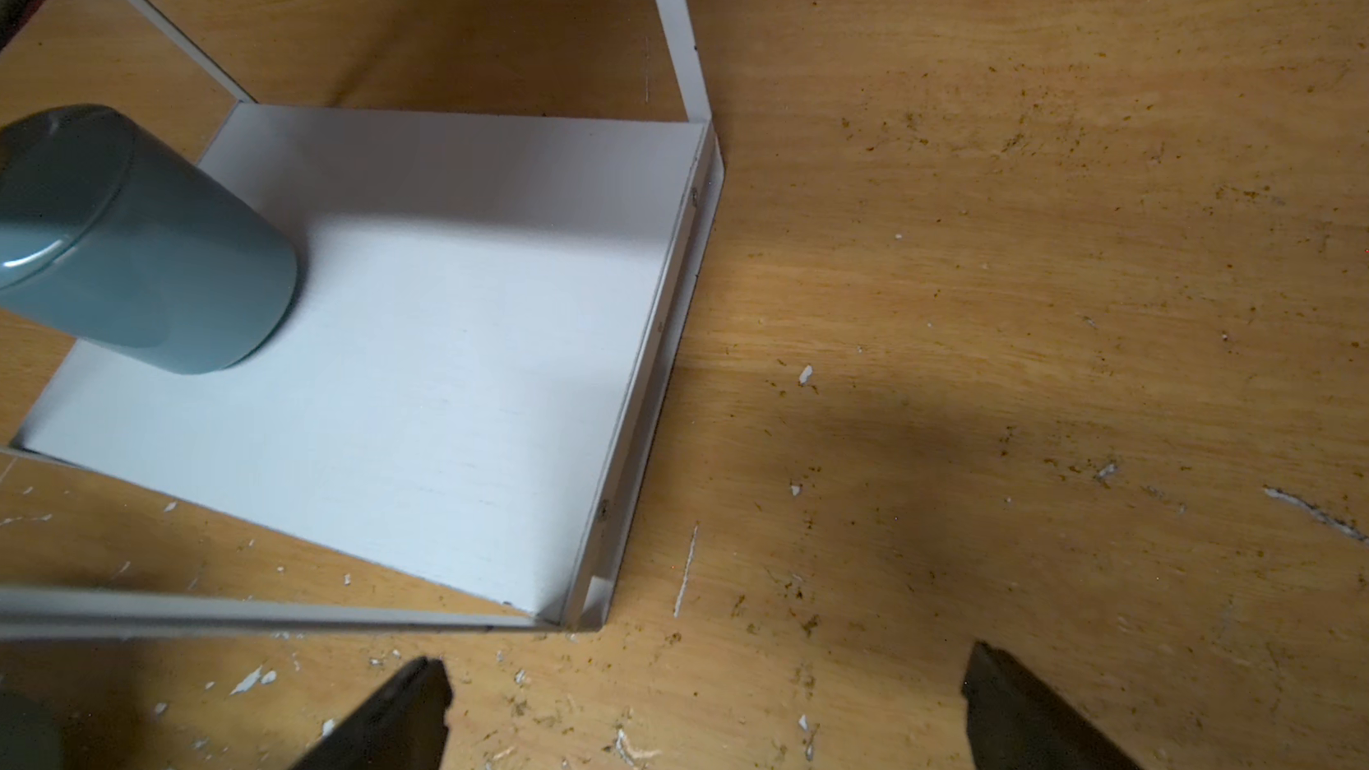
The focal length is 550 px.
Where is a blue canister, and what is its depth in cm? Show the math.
Location: (77, 224)
Edges: (71, 334), (149, 134)
Apparent size = sqrt((149 - 71)^2 + (334 - 134)^2) = 215 px
True size: about 7.3 cm
Depth = focal length * true size / apparent size = 550 * 7.3 / 215 = 18.7 cm
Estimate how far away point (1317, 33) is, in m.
0.239
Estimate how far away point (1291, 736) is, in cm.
16.0
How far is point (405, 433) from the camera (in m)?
0.216
